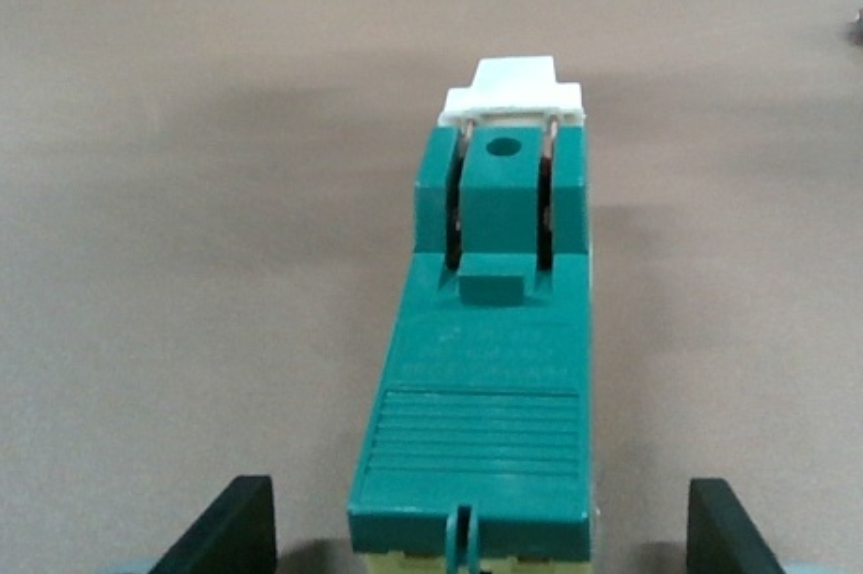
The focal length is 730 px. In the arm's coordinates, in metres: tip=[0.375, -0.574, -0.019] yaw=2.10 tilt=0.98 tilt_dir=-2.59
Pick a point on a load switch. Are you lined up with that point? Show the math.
Load switch: at (484, 389)
Going straight down, the gripper lands at: (481, 521)
Gap right in the picture ≈ 0.003 m
Gap up in the picture ≈ 0.004 m
Picture right, in the arm's axes = (cos(yaw), sin(yaw)) = (cos(2.10), sin(2.10)) = (-0.505, 0.863)
Picture up, in the arm's axes = (-sin(yaw), cos(yaw)) = (-0.863, -0.505)
Move = gap right * picture right + gap up * picture up = 0.003 * (-0.505, 0.863) + 0.004 * (-0.863, -0.505) = (-0.005, 0.001) m
New position = tip + move = (0.375, -0.574) + (-0.005, 0.001) = (0.370, -0.573) m
Length of the move = sqrt((-0.005)^2 + 0.001^2) = 0.005 m
Lined up (within 0.02 m)? 0.005 < 0.02, so yes
